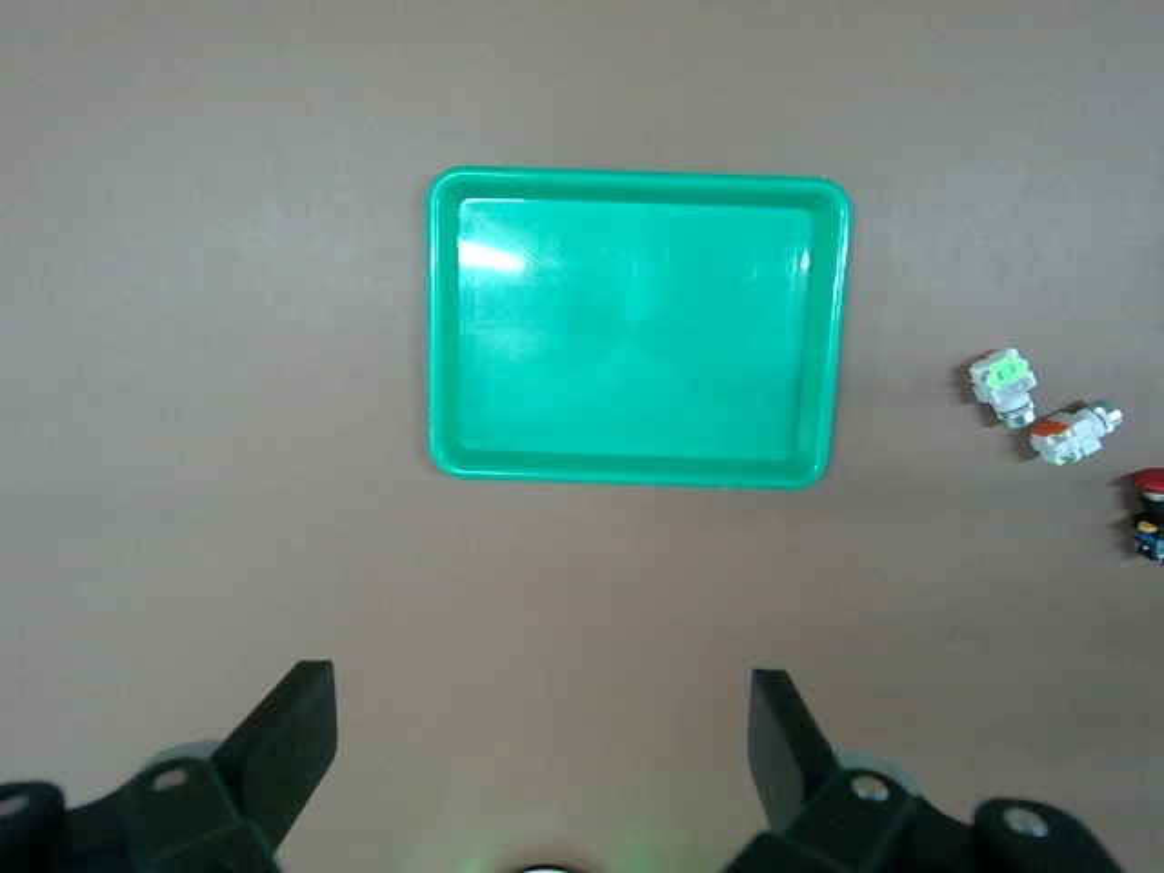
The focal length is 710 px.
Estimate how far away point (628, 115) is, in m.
0.567
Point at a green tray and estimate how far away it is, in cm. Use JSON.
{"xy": [637, 326], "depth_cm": 59.9}
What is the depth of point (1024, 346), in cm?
60.2
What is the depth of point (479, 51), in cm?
55.8
